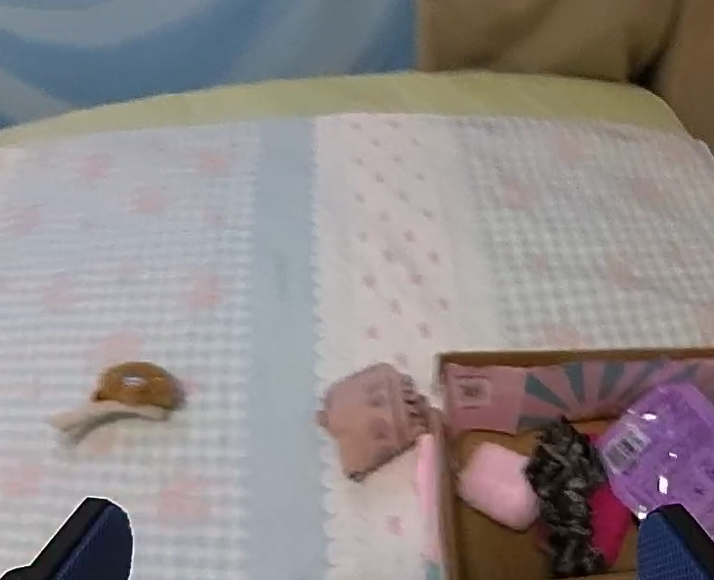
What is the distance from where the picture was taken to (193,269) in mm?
615

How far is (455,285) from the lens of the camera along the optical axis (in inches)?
23.21

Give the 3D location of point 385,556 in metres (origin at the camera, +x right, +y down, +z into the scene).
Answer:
(0.020, 0.202, 0.425)

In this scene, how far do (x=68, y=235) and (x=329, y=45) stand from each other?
23.43 inches

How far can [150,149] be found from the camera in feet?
2.44

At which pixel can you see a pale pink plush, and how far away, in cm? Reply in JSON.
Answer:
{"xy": [499, 486], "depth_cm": 40.1}

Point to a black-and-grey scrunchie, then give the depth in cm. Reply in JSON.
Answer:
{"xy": [568, 496], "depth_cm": 37.2}

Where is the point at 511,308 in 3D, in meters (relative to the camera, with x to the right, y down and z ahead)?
(0.149, 0.016, 0.569)

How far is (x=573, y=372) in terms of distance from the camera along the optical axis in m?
0.43

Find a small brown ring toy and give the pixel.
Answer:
(137, 390)

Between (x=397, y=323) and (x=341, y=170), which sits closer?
(x=397, y=323)

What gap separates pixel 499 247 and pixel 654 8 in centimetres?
47.0

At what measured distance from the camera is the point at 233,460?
0.48 m

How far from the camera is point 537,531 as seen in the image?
41.8 cm

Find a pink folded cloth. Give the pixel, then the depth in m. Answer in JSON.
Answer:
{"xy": [377, 417], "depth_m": 0.457}

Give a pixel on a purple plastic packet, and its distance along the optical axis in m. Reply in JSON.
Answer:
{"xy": [705, 471], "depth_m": 0.376}

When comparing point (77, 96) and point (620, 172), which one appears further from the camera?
point (77, 96)

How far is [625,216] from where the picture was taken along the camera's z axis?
0.64 m

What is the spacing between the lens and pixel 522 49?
0.84m

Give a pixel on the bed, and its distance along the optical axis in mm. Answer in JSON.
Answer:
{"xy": [230, 285], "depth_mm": 599}

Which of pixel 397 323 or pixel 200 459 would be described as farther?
pixel 397 323

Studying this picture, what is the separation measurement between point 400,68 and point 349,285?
630 mm

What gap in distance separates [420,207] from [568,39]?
395mm
